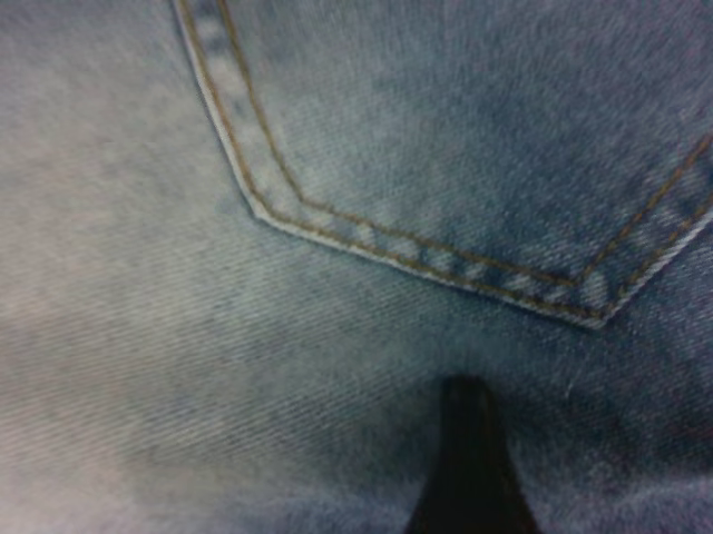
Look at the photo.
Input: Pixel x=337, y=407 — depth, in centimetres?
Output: about 12.2 cm
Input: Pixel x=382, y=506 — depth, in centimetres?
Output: about 12.3 cm
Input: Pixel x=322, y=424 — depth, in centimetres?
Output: about 12.1 cm
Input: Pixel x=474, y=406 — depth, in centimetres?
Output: about 11.2 cm
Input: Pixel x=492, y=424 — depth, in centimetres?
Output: about 10.7 cm
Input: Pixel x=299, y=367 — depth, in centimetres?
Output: about 12.2 cm
